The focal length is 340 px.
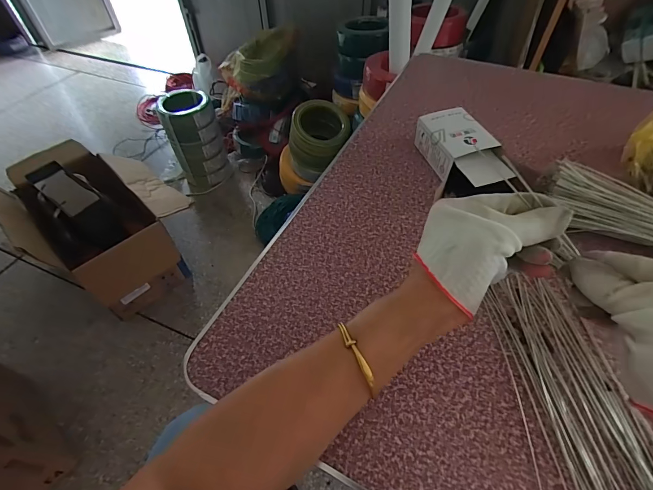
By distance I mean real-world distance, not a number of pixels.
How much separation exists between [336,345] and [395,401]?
0.330ft

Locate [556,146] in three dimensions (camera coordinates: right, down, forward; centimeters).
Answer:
(35.2, -15.1, 51.8)

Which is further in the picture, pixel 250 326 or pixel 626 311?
pixel 250 326

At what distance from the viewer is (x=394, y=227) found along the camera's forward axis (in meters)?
0.430

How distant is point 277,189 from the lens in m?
1.464

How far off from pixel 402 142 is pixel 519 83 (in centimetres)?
30.2

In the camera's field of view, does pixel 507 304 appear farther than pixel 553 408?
Yes

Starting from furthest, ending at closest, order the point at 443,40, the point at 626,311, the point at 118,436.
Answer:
the point at 443,40
the point at 118,436
the point at 626,311

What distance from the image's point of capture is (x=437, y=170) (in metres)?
0.486

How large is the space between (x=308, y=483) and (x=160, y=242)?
0.729 m

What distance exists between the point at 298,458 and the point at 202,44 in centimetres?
222.8

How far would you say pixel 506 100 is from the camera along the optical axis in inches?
23.80

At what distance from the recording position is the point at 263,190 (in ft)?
4.575

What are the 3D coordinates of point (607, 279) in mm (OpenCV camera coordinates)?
(185, 23, 223)

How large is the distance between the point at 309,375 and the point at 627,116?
651mm

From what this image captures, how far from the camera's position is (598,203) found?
37.1cm

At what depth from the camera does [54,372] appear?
99.4 cm

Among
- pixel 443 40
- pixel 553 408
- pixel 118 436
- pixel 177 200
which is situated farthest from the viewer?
pixel 177 200

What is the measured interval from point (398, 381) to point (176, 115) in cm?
123.9

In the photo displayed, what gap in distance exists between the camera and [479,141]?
45.3 centimetres

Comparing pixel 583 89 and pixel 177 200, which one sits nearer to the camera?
pixel 583 89

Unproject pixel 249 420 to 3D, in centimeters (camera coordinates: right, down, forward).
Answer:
(-5.6, 12.8, 24.7)

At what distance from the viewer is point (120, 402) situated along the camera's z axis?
0.851m
